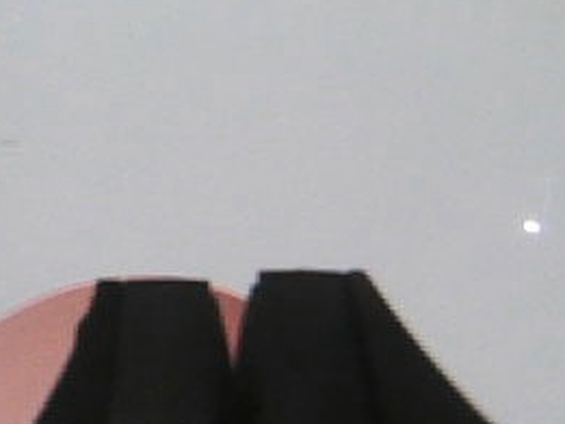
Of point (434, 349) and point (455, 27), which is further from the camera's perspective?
point (455, 27)

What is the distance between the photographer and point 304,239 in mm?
500

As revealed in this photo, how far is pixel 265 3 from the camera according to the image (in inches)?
27.53

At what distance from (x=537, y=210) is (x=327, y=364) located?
17.20 inches

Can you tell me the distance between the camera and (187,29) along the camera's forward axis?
666 mm

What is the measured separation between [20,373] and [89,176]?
19.4cm

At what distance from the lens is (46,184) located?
52.8cm

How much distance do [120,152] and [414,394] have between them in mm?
470

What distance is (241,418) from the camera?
100 mm

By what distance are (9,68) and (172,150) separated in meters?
0.135

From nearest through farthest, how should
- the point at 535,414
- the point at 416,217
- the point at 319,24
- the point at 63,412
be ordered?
the point at 63,412
the point at 535,414
the point at 416,217
the point at 319,24

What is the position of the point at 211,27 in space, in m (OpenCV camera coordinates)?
(-0.045, -0.117, 0.669)

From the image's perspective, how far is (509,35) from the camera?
66.8cm

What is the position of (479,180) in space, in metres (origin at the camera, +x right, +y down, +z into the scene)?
(0.098, -0.016, 0.542)

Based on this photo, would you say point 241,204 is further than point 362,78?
No

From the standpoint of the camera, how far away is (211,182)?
53.4 cm

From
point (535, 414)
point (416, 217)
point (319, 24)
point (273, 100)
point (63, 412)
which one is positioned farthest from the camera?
point (319, 24)

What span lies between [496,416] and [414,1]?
0.357 metres

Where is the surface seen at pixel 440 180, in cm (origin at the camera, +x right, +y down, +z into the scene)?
(7.9, -1.6, 54.1)

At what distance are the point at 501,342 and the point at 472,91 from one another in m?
0.201

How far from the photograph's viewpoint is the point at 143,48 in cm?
64.4

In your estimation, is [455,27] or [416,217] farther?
[455,27]

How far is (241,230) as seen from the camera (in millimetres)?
505
